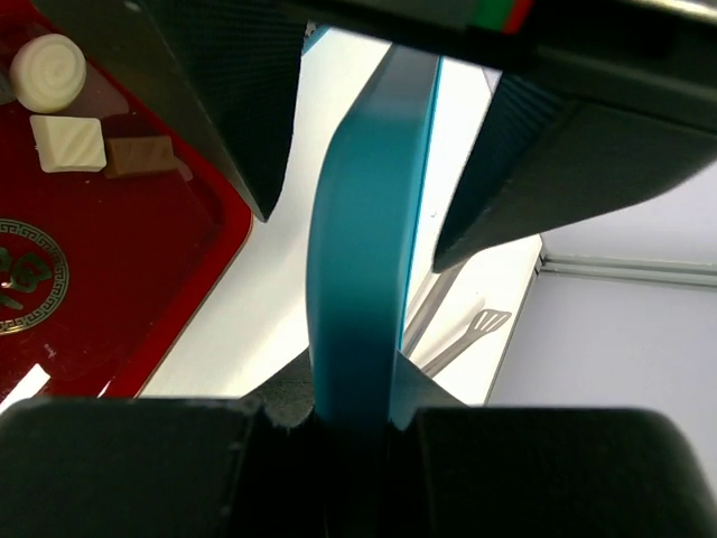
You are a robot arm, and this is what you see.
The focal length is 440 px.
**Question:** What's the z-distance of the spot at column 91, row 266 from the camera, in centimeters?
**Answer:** 23.3 cm

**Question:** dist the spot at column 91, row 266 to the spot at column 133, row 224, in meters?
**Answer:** 0.032 m

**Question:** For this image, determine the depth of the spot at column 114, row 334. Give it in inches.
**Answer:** 9.6 in

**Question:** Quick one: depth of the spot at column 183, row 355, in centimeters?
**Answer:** 27.9 cm

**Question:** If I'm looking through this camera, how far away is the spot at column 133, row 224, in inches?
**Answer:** 9.7 in

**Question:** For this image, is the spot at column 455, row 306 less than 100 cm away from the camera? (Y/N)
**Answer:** Y

